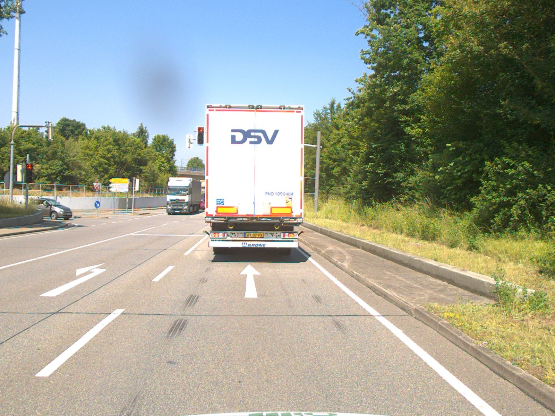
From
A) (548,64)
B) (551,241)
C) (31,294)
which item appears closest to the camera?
(31,294)

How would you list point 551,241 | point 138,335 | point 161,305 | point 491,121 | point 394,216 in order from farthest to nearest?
point 394,216
point 491,121
point 551,241
point 161,305
point 138,335

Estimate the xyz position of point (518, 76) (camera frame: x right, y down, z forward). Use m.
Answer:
(6.62, -3.46, 15.58)

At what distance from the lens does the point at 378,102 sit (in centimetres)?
2473

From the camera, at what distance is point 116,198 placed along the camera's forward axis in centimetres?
7119

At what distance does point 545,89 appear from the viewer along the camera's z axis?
13.6 metres

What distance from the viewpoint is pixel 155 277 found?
1181 centimetres

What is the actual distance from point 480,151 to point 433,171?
4.30 meters

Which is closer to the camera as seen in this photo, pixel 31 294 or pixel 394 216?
pixel 31 294

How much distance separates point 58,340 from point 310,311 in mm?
3545

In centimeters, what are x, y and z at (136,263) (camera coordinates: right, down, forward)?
(-363, 137, 1436)

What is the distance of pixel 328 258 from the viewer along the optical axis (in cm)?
1624

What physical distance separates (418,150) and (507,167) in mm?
8522

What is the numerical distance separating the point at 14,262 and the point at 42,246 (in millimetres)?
5296

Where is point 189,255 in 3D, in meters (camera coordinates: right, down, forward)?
(-2.66, 1.37, 16.86)

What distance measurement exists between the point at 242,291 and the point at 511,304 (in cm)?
452

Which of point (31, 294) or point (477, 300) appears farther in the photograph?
point (31, 294)

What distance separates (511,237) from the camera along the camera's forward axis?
13.5 meters

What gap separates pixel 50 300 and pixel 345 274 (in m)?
6.61

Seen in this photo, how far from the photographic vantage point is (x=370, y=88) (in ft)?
80.4

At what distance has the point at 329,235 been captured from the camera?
2553 centimetres

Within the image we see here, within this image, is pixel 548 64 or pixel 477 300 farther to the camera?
pixel 548 64

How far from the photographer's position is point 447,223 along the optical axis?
55.0ft
